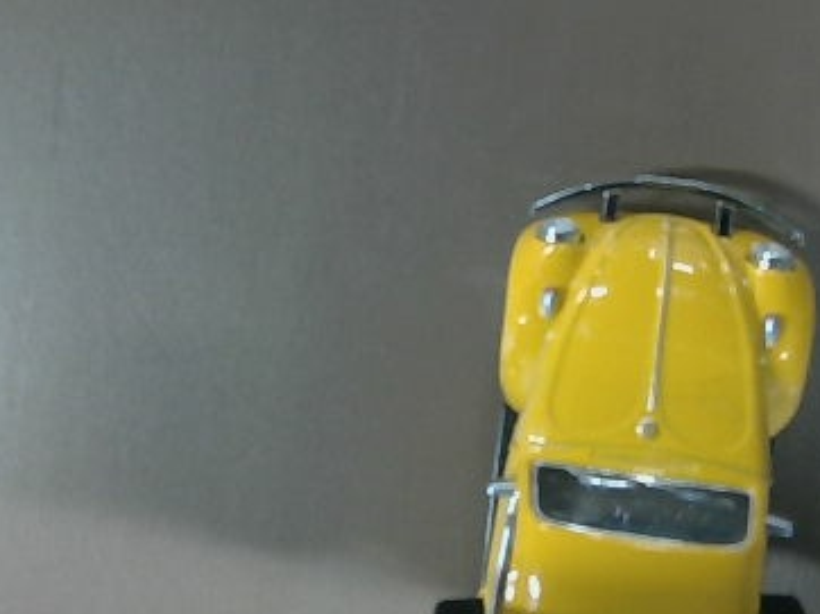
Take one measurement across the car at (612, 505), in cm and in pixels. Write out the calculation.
True size ≈ 4.0 cm
Edges: (487, 494), (767, 519)
Size in the image = √((767 - 487)² + (519 - 494)²) = 281 px
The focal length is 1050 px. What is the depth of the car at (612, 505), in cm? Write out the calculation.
Distance = focal length × true size / size in the image = 1050 × 4.0 / 281 = 14.9 cm
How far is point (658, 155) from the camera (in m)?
0.180
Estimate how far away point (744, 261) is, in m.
0.157
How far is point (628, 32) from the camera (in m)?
0.178
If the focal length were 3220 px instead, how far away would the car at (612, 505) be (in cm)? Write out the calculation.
Distance = focal length × true size / size in the image = 3220 × 4.0 / 281 = 45.8 cm
